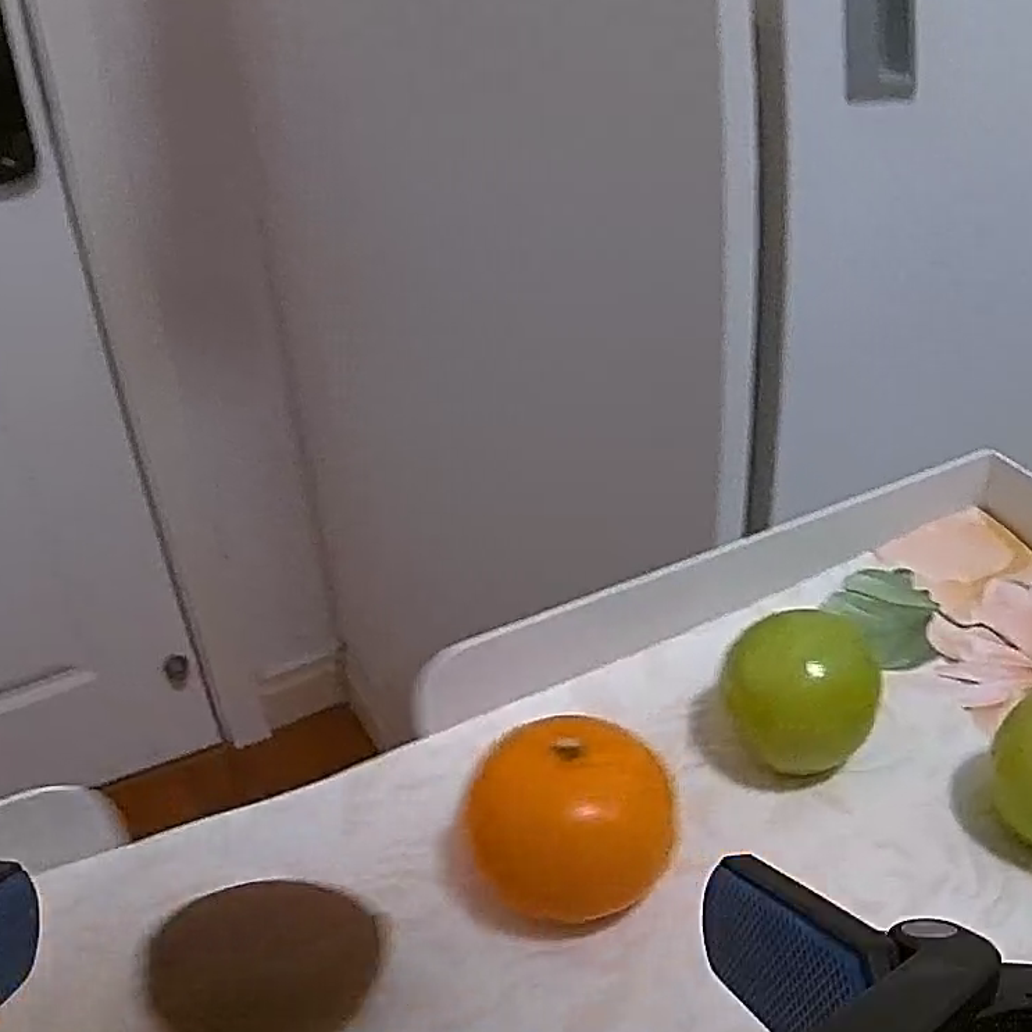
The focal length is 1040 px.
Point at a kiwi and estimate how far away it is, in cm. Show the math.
Pixel: (264, 967)
Endpoints: (140, 971), (381, 971)
Apparent span = 381 - 140 = 241 px
True span ≈ 6.3 cm
Depth = focal length · true span / apparent span = 1040 · 6.3 / 241 = 27.2 cm
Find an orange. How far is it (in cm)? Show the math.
Pixel: (570, 818)
Endpoints: (457, 822), (678, 822)
Apparent span = 678 - 457 = 221 px
True span ≈ 6.0 cm
Depth = focal length · true span / apparent span = 1040 · 6.0 / 221 = 28.2 cm
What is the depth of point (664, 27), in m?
0.343
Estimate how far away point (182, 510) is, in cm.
122.2
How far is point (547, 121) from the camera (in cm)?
45.4
